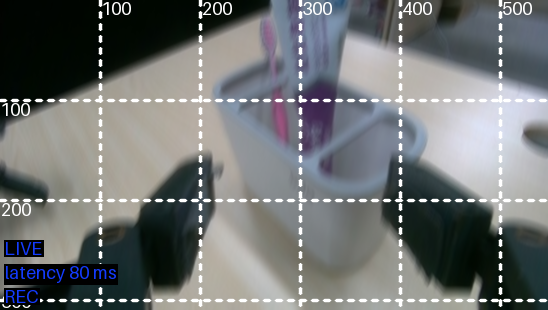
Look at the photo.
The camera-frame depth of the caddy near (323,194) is 14.8 cm.
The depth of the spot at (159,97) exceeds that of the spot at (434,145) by 12.1 cm.
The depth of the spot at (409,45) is 171.3 cm.
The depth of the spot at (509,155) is 28.7 cm.
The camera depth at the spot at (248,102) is 20.7 cm.
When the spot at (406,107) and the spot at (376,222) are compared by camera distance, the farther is the spot at (406,107).
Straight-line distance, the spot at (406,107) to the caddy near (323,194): 26.2 cm.
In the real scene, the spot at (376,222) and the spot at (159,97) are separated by 36.9 cm, point to point.
